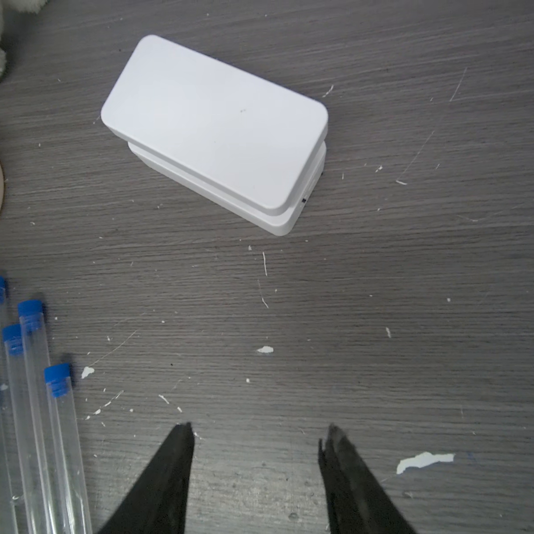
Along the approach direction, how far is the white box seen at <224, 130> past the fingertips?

13.0 cm from the fingertips.

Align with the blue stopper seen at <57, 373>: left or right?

The blue stopper seen at <57, 373>? left.

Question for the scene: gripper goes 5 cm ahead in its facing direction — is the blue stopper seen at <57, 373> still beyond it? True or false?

True.

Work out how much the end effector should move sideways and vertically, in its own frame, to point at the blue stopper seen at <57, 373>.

Go 15.2 cm to the left and 7.1 cm down.

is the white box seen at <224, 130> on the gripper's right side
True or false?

False.

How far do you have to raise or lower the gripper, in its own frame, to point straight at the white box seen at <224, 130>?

For the arm to point straight at the white box seen at <224, 130>, its up/down shift in gripper coordinates is 7.7 cm up.

